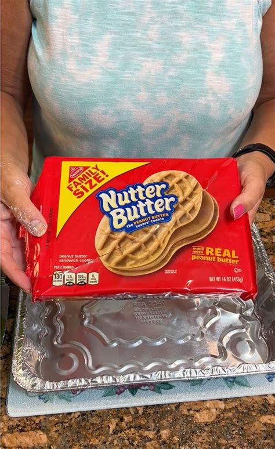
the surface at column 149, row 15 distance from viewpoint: 23.9 in.
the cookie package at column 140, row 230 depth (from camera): 22.8 in.
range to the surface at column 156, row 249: 22.6 in.
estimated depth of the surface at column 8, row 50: 25.6 in.
